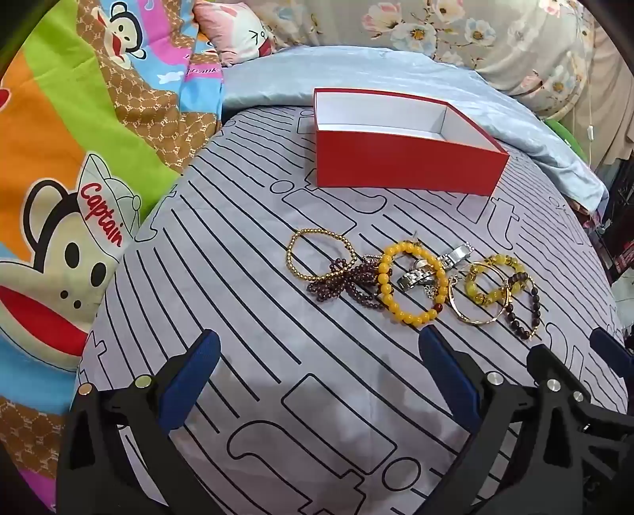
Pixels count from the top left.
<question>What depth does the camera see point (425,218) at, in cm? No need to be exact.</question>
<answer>23 centimetres from the camera.</answer>
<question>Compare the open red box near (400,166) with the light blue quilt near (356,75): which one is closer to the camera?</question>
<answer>The open red box.</answer>
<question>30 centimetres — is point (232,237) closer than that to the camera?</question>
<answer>Yes.</answer>
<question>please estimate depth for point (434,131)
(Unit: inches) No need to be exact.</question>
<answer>Looks like 14 inches.</answer>
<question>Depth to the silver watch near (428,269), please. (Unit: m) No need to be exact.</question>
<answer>The camera is 0.18 metres from the silver watch near (428,269).</answer>
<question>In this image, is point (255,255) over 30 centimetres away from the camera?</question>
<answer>No.</answer>
